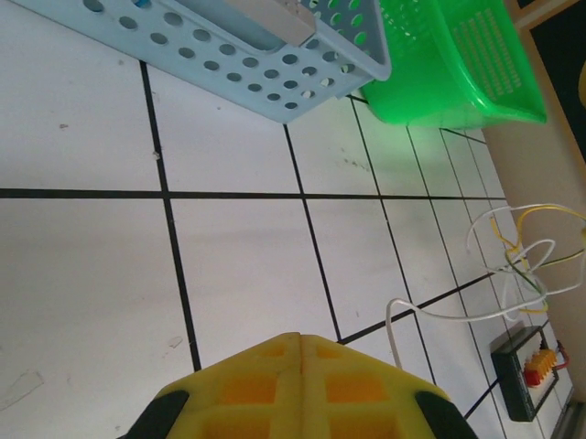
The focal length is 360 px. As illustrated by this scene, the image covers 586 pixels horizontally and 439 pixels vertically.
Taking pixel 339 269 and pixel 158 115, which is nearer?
pixel 158 115

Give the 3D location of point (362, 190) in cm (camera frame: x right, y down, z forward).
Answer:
(5.9, -2.6, 30.3)

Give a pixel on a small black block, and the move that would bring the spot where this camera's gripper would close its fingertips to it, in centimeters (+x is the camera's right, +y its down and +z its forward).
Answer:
(521, 371), offset (23.9, 12.3, 28.1)

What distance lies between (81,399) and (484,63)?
2.094ft

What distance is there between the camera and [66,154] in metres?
0.153

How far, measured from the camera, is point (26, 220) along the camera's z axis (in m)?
0.136

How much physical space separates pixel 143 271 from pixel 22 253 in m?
0.045

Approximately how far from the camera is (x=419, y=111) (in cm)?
32.8

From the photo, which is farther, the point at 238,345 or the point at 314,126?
the point at 314,126

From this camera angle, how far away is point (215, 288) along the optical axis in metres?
0.183

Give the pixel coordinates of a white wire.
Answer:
[388,320]

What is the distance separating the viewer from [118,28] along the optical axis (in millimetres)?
169

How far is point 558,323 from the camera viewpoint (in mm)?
604

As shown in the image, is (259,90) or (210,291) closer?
(210,291)

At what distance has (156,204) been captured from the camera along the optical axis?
175mm

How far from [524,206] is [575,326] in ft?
0.697

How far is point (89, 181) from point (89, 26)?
7.5cm

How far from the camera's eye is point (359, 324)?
251mm

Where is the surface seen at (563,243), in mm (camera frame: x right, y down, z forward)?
(455, 37, 599)
